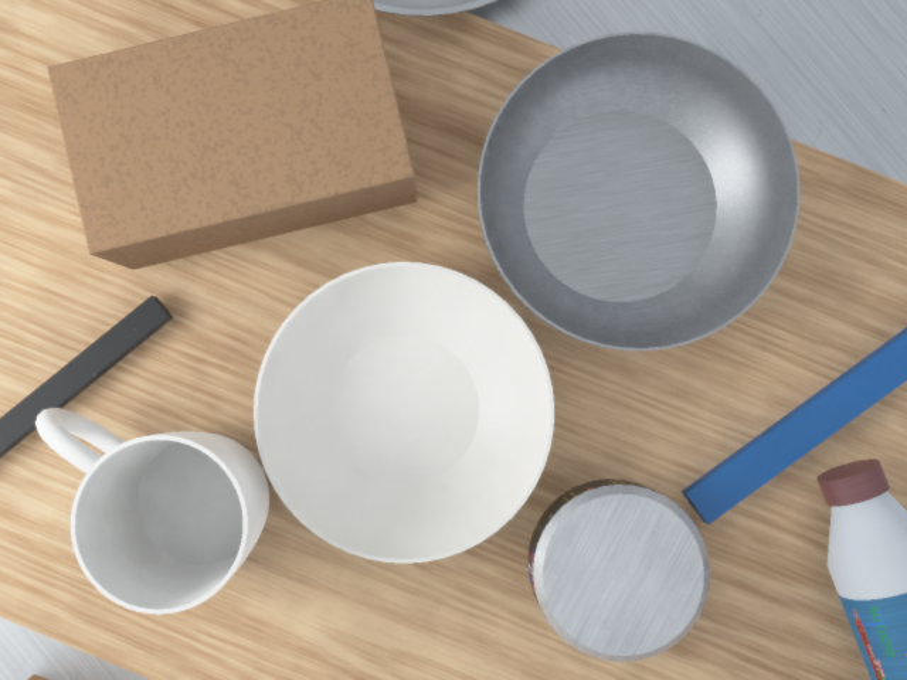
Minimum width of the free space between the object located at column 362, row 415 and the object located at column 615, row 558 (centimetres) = 1.8 cm
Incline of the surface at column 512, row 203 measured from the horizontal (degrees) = 39°
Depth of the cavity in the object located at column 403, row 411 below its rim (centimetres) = 3.6 cm
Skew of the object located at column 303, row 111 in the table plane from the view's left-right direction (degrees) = 13°
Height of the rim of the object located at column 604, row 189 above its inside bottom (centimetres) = 4.3 cm
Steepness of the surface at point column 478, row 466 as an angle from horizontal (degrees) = 34°
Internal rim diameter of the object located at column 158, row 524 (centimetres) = 7.3 cm
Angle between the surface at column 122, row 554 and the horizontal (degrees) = 87°
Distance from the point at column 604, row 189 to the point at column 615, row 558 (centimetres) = 18.5 cm
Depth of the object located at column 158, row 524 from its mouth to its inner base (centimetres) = 8.3 cm
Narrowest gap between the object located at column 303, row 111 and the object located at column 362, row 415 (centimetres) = 3.2 cm
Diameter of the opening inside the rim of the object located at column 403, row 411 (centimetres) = 14.0 cm
